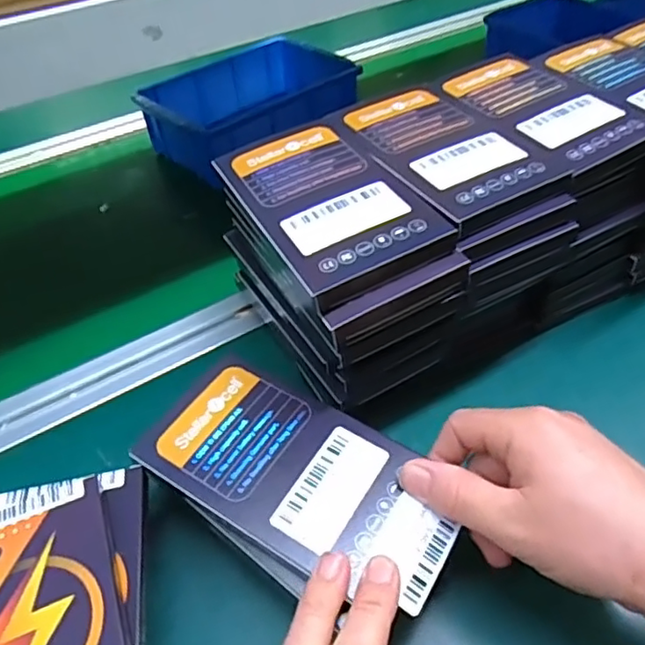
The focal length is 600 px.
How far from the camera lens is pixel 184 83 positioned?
0.603 meters

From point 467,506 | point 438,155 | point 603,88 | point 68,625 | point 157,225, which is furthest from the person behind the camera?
point 157,225

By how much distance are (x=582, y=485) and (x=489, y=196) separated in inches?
5.83

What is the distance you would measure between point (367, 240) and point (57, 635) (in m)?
0.207

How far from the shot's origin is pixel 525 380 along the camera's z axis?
0.398 meters

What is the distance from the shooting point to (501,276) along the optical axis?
32.2 centimetres

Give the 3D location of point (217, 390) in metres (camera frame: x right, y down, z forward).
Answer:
(-0.056, 0.036, 0.318)

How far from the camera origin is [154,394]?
0.392 meters

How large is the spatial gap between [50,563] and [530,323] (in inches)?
12.38

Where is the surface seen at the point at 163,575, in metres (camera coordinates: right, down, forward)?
(-0.083, 0.132, 0.314)

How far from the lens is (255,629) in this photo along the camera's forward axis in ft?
0.963

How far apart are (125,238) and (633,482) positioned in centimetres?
49.3

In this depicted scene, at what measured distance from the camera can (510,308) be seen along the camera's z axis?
393mm

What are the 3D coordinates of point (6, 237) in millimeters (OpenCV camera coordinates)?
(-289, -77, 547)

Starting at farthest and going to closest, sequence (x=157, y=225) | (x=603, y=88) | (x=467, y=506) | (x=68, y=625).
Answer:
(x=157, y=225), (x=603, y=88), (x=467, y=506), (x=68, y=625)

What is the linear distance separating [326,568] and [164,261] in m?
0.416

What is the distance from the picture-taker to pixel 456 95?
39.0 centimetres

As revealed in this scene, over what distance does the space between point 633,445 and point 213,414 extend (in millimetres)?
256

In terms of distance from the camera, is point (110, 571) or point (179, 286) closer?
point (110, 571)

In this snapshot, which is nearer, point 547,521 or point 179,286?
point 547,521

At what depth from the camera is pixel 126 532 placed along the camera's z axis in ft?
0.881

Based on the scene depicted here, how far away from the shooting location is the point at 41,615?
23.1cm
